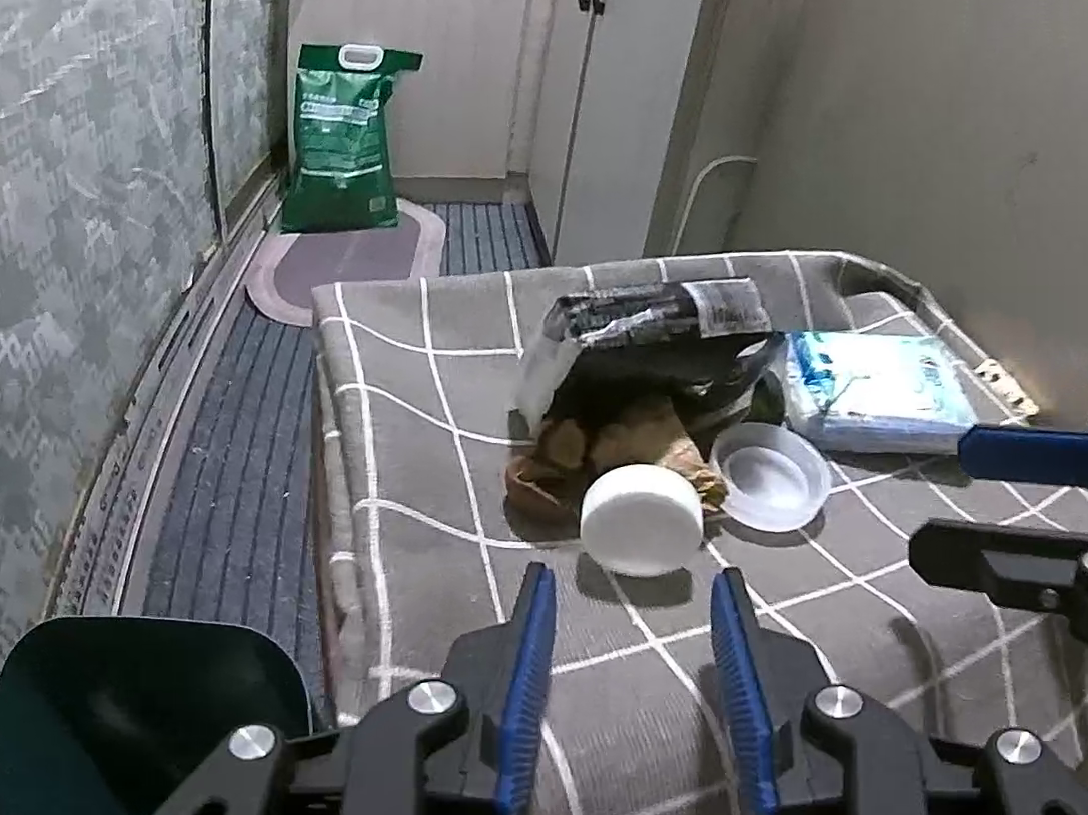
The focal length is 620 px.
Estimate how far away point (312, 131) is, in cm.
105.1
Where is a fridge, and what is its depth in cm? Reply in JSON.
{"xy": [1036, 113], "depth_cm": 23.3}
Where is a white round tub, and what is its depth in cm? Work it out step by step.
Location: (640, 531)
Edge pixels: (580, 521), (704, 521)
Apparent span = 704 − 580 = 124 px
Real span ≈ 3.1 cm
Distance from the camera = focal length × real span ÷ apparent span = 620 × 3.1 ÷ 124 = 15.5 cm
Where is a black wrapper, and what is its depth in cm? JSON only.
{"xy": [646, 315], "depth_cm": 16.4}
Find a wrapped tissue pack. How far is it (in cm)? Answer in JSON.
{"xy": [878, 389], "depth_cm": 22.0}
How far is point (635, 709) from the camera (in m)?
0.116
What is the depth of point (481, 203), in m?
1.402
